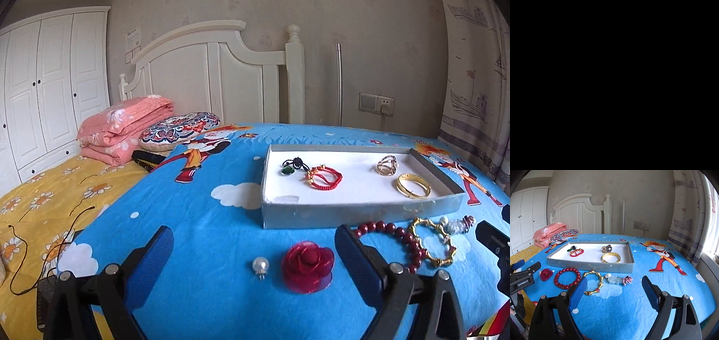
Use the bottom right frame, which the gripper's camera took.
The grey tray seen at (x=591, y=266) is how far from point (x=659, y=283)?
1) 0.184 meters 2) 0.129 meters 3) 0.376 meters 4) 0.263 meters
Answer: 1)
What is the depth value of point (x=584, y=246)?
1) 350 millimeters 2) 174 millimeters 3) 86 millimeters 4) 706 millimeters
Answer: 1)
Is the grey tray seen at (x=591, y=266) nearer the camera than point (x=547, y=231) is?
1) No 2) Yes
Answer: 2)
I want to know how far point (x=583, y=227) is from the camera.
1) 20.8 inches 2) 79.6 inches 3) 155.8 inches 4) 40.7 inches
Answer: 4)
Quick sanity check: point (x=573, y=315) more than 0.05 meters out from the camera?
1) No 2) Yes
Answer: 2)
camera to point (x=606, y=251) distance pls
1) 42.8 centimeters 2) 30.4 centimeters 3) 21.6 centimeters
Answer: 2)
